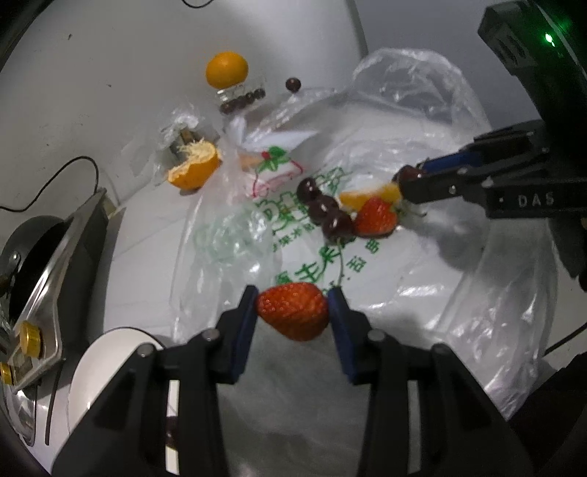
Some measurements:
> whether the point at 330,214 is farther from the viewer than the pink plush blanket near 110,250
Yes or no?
not in the image
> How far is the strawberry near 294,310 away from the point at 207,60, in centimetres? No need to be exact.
roughly 63 cm
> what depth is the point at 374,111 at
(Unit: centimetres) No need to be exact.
roughly 19 cm
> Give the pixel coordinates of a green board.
not in this picture
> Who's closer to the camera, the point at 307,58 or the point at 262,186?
the point at 262,186
